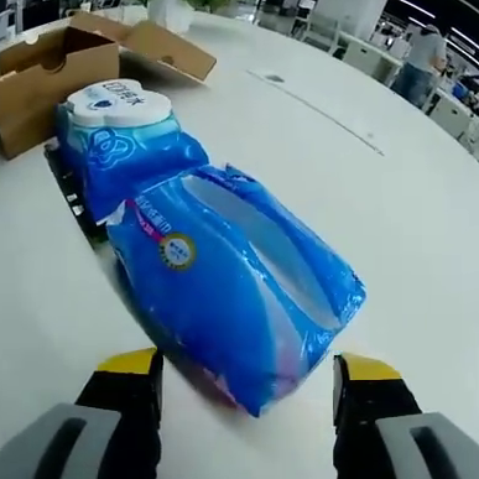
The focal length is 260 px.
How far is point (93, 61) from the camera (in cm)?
19.4
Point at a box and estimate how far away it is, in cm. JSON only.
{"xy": [89, 41], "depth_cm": 24.1}
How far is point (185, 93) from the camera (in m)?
0.325
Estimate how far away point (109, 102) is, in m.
0.156
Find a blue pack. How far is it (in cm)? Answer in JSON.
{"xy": [238, 282], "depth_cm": 10.8}
